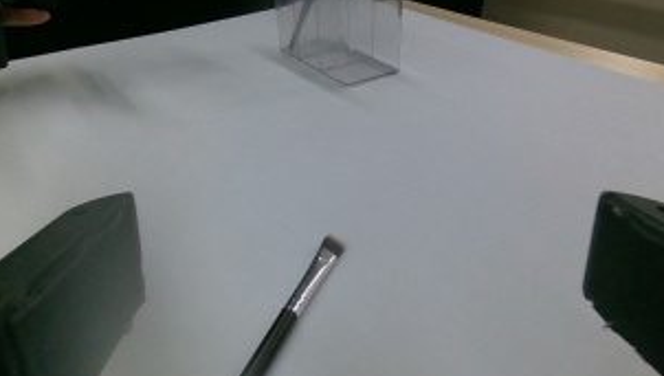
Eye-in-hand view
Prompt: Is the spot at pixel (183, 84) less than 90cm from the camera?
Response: Yes

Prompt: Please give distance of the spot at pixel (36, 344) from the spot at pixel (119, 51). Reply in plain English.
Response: Straight line: 52.2cm.

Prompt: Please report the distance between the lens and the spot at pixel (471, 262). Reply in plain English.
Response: Looks like 22.2cm.

